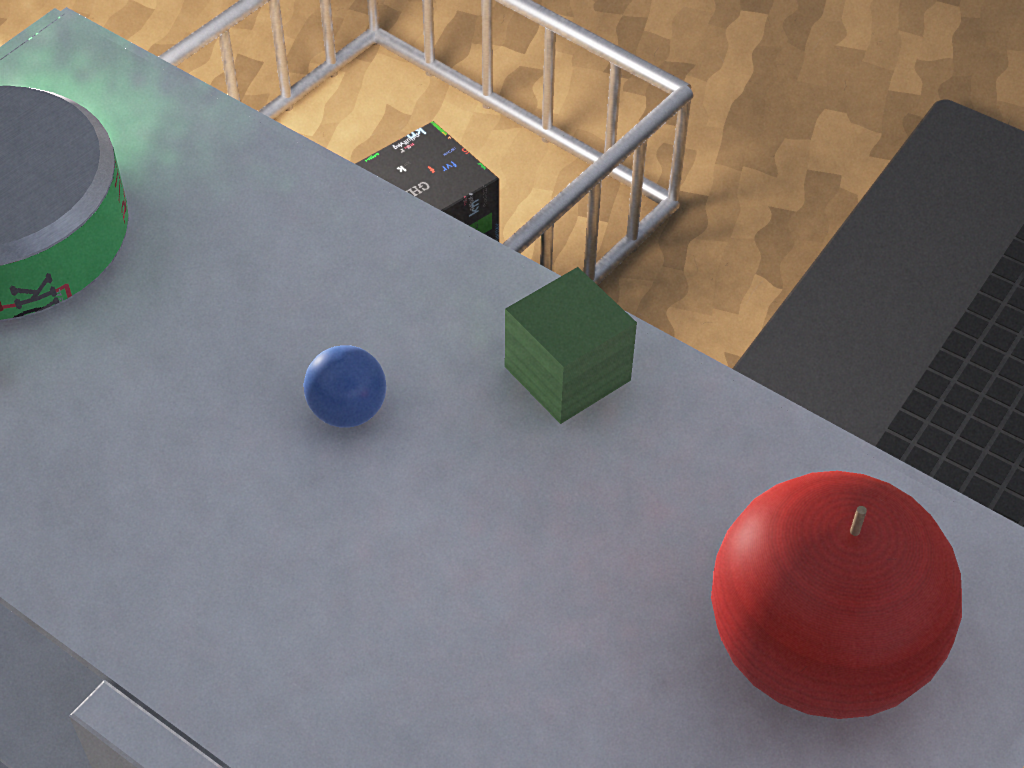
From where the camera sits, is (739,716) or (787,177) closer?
(739,716)

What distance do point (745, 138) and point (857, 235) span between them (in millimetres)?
122

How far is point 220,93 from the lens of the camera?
24.30 inches

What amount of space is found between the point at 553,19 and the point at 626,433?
59.8 cm

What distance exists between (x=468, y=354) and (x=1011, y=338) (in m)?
0.586

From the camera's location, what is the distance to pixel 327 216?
0.578 metres

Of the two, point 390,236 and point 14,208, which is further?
point 390,236

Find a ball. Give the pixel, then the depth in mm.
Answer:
[345,386], 503 mm

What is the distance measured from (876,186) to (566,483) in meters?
0.664

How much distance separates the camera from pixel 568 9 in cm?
124.0

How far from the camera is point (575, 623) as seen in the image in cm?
47.9

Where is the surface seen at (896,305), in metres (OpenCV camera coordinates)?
(0.244, -0.050, 1.045)

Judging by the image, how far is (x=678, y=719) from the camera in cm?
46.0

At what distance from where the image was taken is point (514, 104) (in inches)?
45.51

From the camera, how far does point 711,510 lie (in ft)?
1.651

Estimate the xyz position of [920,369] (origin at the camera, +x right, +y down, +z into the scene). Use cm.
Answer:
(25.1, -0.9, 101.3)

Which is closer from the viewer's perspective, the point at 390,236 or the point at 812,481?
the point at 812,481

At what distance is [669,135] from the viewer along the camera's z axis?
3.793 ft
